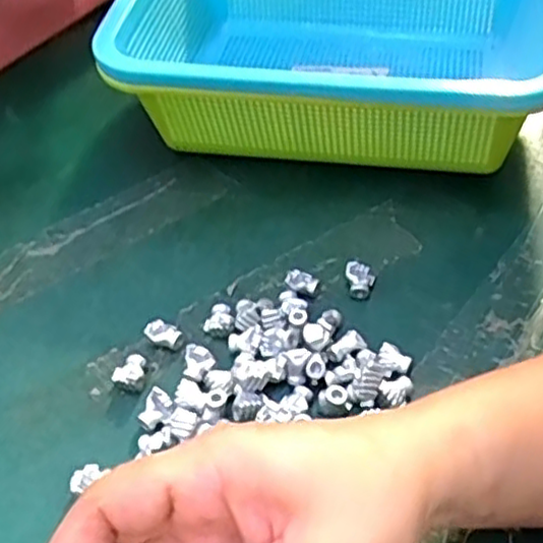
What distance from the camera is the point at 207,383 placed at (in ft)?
1.150

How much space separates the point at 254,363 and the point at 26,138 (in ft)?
0.843

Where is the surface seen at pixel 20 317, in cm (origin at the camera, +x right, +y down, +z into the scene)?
(-13.4, 2.5, 40.0)

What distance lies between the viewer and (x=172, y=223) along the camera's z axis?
441 mm

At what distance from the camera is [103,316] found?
39.5cm

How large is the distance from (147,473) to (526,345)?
0.715 ft

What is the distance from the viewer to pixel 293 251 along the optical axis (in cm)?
41.6

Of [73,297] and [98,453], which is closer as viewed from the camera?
[98,453]

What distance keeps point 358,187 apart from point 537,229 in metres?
0.109

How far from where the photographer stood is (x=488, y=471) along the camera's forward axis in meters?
0.239

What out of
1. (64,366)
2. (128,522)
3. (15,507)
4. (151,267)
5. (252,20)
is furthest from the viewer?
(252,20)

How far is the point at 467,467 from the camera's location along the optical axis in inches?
9.25

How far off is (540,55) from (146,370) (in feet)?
0.898

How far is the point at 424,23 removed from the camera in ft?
1.694

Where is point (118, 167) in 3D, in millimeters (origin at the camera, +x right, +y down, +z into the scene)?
(-98, -67, 476)

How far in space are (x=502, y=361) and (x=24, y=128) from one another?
13.90 inches

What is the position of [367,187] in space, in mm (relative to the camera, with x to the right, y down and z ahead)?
(59, -52, 445)

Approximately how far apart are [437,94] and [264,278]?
5.29 inches

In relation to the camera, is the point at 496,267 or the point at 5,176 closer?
the point at 496,267

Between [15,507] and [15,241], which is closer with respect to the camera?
[15,507]

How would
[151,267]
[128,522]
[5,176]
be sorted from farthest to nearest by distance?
[5,176], [151,267], [128,522]

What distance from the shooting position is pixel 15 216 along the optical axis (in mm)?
453

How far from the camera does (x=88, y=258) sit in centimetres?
42.6
